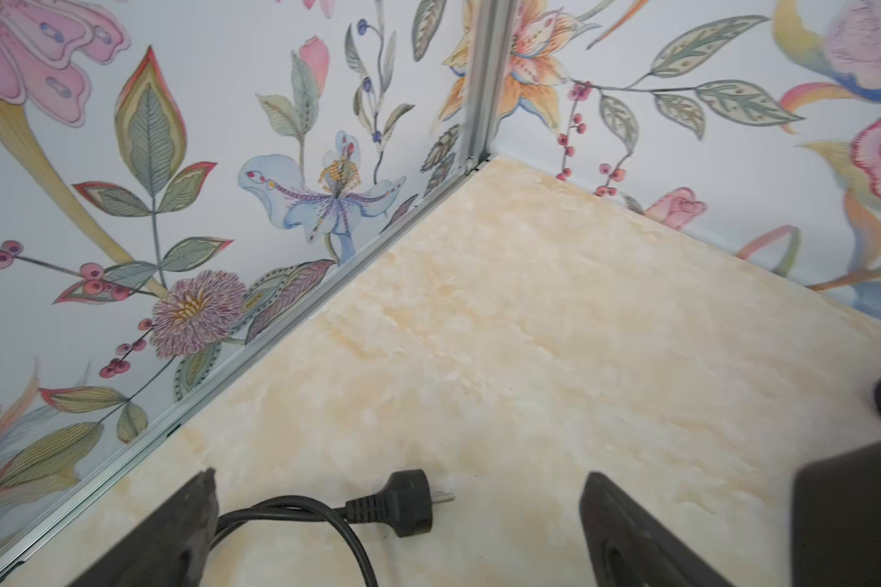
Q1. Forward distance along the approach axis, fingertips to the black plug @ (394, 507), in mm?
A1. Looks like 93 millimetres.

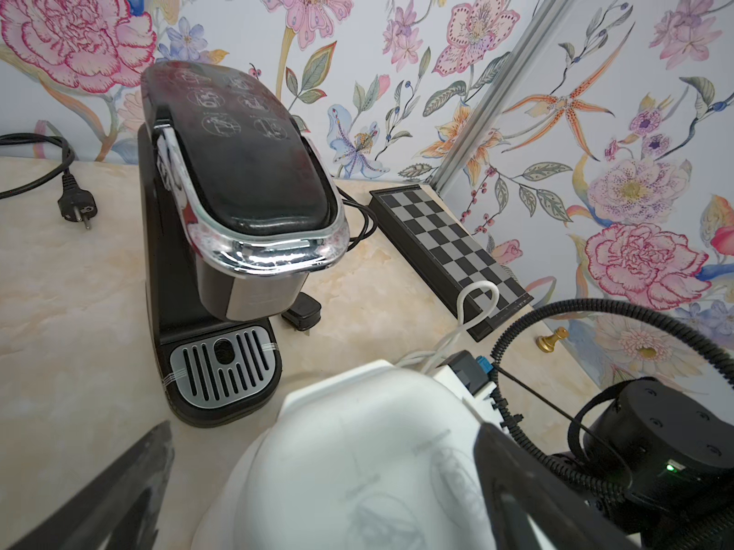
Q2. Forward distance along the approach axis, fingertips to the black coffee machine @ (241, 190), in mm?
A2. Looks like 98 millimetres.

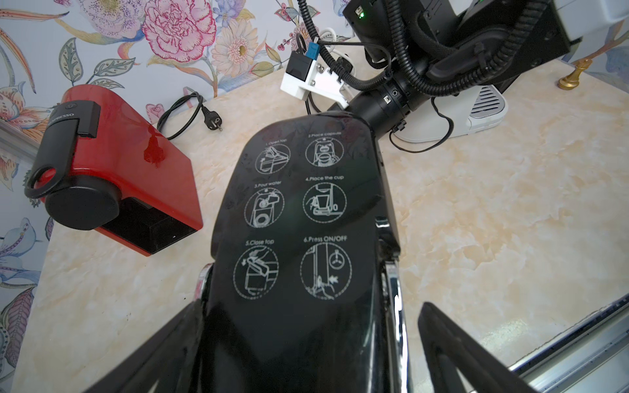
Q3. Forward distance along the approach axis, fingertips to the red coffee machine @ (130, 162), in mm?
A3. Looks like 221 millimetres.

